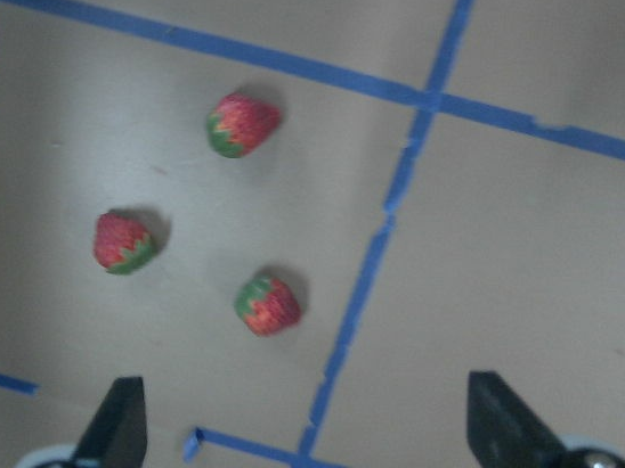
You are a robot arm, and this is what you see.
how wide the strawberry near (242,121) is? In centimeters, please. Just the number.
3.2

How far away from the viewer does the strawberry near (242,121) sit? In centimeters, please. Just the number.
25.5

